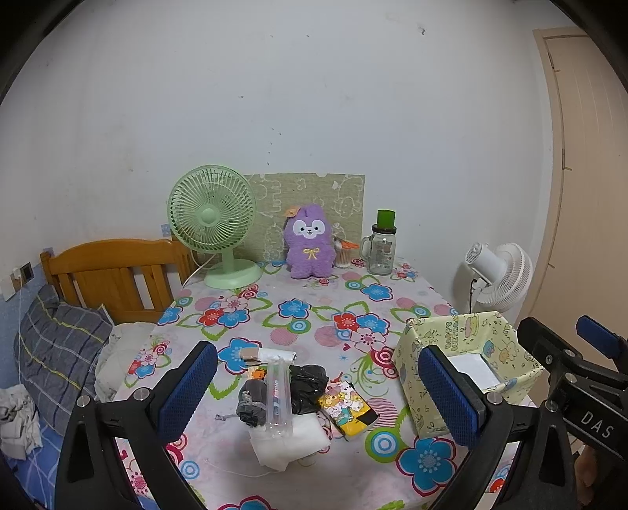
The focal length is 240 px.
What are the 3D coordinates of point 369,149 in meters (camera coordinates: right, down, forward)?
(0.167, -0.396, 0.681)

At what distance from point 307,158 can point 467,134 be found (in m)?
0.620

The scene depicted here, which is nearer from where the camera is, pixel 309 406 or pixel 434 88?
pixel 309 406

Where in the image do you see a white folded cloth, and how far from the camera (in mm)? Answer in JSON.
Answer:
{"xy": [290, 441], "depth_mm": 238}

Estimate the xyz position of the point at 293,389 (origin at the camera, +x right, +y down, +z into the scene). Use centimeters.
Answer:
(-2.9, 14.7, 28.3)

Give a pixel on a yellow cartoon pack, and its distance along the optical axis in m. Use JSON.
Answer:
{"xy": [347, 407], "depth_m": 0.273}

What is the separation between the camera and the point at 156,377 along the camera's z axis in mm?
326

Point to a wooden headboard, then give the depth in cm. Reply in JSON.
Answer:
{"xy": [114, 275], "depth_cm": 69.9}

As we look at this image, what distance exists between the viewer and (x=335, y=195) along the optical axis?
2.417ft

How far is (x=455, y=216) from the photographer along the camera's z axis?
805mm

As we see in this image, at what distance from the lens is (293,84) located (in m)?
0.566

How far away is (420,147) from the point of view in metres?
0.687

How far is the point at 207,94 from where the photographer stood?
1.769 feet

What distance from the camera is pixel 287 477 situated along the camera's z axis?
0.683 ft

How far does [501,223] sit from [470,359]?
2.676 feet

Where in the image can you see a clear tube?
[278, 396]

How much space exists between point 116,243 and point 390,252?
0.946 m

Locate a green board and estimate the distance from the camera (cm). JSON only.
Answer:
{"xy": [268, 203], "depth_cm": 72.3}

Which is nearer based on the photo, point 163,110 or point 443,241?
point 163,110

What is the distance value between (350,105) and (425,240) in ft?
1.792

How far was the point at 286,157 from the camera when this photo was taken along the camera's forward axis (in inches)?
26.32

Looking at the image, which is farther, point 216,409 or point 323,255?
point 323,255

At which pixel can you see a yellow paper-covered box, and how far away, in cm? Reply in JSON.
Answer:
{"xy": [467, 337], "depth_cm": 35.1}
